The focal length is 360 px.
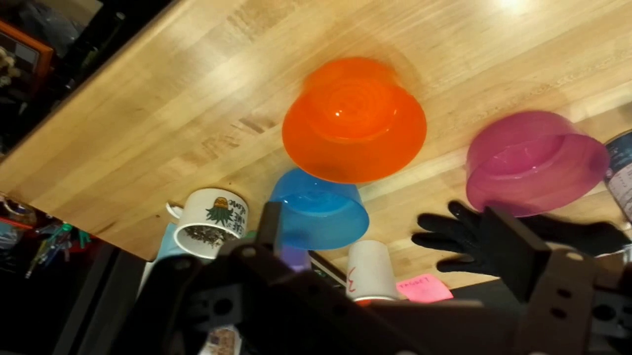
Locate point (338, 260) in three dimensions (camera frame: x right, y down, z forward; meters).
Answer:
(0.034, 0.129, 0.564)

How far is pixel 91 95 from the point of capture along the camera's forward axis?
33.4 centimetres

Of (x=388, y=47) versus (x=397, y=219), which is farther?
(x=397, y=219)

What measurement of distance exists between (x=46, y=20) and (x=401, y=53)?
1.106 meters

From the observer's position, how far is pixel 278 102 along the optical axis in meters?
0.334

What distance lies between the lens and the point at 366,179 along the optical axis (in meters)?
0.339

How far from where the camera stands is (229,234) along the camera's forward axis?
17.61 inches

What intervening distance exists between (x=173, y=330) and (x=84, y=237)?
2.854 ft

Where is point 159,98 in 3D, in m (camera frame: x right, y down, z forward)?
(-0.145, -0.073, 0.335)

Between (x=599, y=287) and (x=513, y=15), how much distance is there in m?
0.231

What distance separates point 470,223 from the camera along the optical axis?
43.9 centimetres

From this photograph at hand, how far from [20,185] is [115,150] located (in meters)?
0.156

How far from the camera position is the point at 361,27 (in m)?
0.278

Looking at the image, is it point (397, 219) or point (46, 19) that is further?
point (46, 19)

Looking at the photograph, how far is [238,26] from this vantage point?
0.920 ft

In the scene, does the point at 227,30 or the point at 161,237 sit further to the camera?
the point at 161,237

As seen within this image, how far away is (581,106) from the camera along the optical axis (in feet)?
1.079

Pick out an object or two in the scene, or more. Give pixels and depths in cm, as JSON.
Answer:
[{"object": "white cup", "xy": [370, 271], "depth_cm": 47.8}, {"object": "pink-purple bowl", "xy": [535, 162], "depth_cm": 37.8}, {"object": "white mug", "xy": [214, 219], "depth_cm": 40.5}, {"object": "black glove", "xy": [447, 237], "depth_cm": 48.7}, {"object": "orange bowl", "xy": [354, 123], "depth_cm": 34.7}, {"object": "blue bowl", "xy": [320, 212], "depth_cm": 46.2}]
